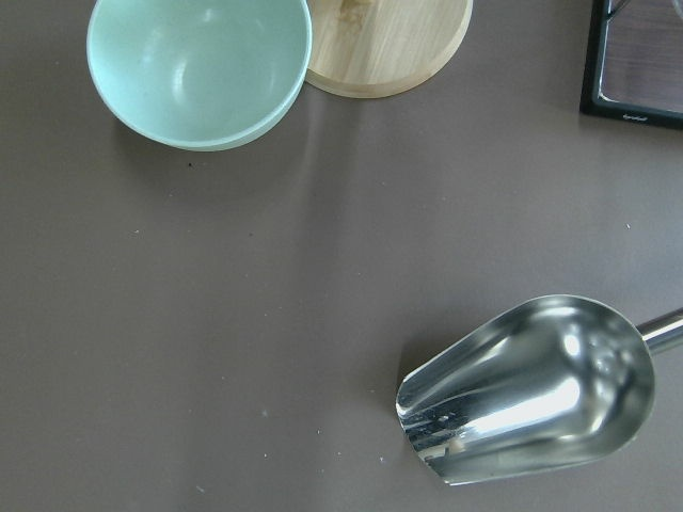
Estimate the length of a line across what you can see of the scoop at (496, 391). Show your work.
Real span ≈ 15.0 cm
Endpoints: (396, 408), (652, 366)
Span in the image = √((652 - 396)² + (408 - 366)²) = 259 px
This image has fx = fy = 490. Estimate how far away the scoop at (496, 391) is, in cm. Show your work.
Depth = focal length × real span / span in the image = 490 × 15.0 / 259 = 28.4 cm
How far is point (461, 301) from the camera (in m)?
0.329
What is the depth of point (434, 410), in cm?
31.3
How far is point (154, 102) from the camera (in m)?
0.331
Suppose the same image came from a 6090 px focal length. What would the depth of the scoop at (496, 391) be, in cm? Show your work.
Depth = focal length × real span / span in the image = 6090 × 15.0 / 259 = 352.7 cm
